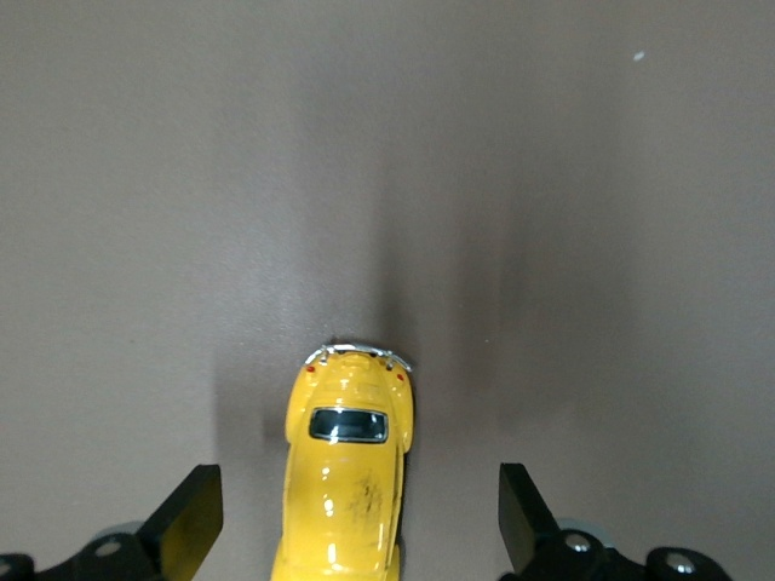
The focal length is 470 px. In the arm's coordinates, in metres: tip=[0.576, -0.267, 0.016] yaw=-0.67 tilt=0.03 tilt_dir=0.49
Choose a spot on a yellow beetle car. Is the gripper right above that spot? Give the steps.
Yellow beetle car: at (351, 408)
Spot straight below the gripper: (361, 473)
Offset right in the image ≈ -0.002 m
Offset up in the image ≈ 0.027 m
Image right, in the arm's axes = (cos(yaw), sin(yaw)) = (cos(-0.67), sin(-0.67)) = (0.784, -0.621)
Image up, in the arm's axes = (-sin(yaw), cos(yaw)) = (0.621, 0.784)
Move = offset right × image right + offset up × image up = -0.002 × (0.784, -0.621) + 0.027 × (0.621, 0.784) = (0.015, 0.022) m
Goal = tip + move = (0.576, -0.267) + (0.015, 0.022) = (0.591, -0.245) m
Distance to move = √(0.015² + 0.022²) = 0.027 m
Lined up (within 0.02 m)? 0.027 ≥ 0.02, so no
